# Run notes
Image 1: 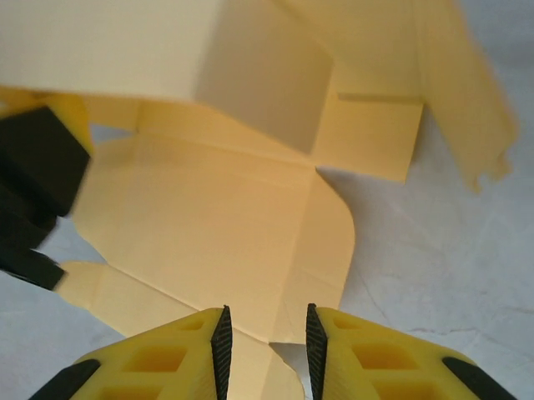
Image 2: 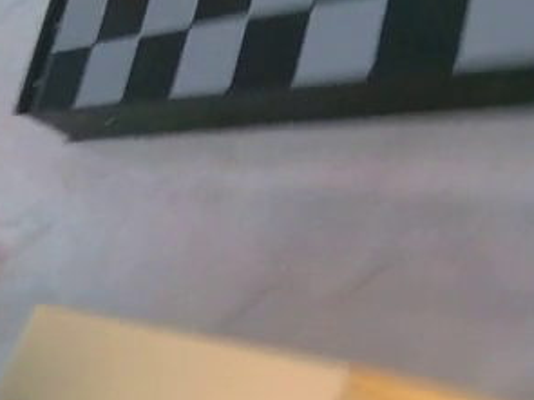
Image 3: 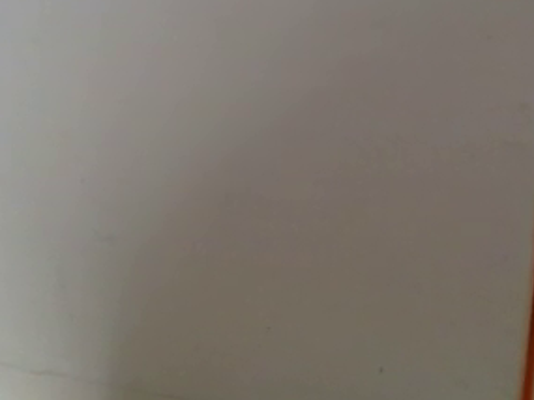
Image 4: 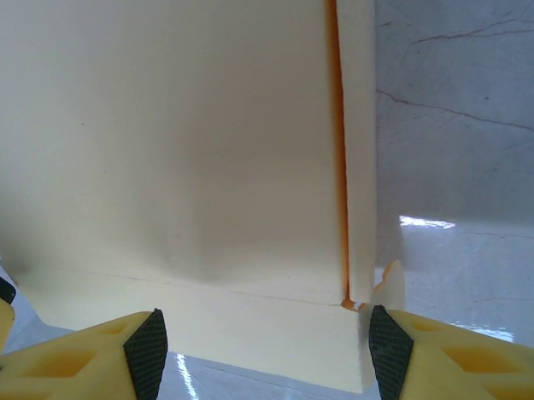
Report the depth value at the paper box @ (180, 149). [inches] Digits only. 3.7
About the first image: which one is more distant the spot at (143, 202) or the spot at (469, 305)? spot at (143, 202)
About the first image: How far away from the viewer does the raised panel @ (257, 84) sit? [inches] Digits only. 3.6
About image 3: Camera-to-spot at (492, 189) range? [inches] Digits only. 2.8
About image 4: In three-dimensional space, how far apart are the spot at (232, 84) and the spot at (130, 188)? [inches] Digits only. 2.1
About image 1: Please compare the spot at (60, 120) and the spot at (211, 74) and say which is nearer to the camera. spot at (211, 74)
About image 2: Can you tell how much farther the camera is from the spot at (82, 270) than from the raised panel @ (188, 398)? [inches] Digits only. 9.0
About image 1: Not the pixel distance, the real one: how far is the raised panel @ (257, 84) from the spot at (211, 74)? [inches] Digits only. 0.6
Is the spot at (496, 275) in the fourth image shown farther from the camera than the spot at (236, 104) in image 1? yes
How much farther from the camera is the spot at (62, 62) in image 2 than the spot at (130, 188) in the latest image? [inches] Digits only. 13.6
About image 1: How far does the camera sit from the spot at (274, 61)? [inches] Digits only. 3.7
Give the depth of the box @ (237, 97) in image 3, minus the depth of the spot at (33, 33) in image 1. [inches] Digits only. -1.8
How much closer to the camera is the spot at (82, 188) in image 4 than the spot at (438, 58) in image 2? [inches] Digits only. 6.6
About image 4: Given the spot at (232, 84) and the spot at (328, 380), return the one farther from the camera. spot at (328, 380)
